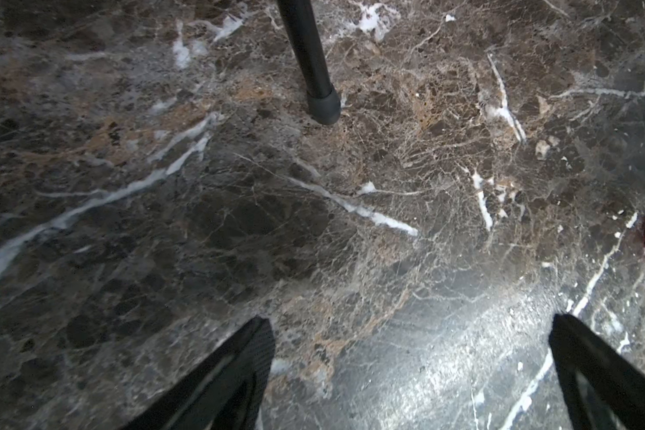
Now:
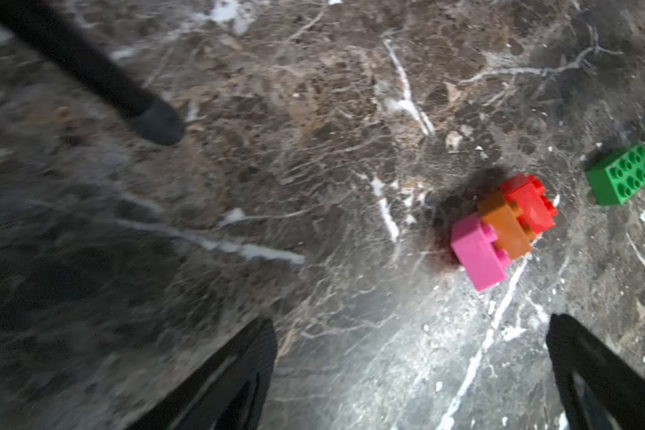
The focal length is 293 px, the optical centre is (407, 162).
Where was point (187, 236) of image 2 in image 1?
[335, 198]
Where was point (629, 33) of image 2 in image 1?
out of view
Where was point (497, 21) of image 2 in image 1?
[585, 44]
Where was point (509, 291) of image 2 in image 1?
[585, 294]
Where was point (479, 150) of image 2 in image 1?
[564, 160]
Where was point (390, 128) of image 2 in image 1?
[489, 131]
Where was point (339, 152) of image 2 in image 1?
[448, 146]
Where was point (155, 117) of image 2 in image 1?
[331, 101]
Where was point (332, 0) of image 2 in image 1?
[447, 17]
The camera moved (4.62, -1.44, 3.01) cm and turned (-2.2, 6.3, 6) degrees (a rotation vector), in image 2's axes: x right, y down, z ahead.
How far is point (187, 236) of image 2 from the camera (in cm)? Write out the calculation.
In image 1: (335, 198)
Lens distortion: small
Without the rotation = (335, 198) rotated by (2.2, -6.3, -6) degrees = (304, 197)
Shift in x = 304 - 187 = 117 px
Pixels from centre = 304 - 407 = -103 px
Depth = (focal length · move right - pixels from centre · move ahead) / shift = (293 · 4.62 - (-103) · 3.01) / 117 = (1353.66 - (-310.03)) / 117 = 1663.69 / 117 = 14.2 cm
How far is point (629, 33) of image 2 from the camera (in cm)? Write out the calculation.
In image 1: out of view, so can't triangulate
Depth ≈ 34.3 cm
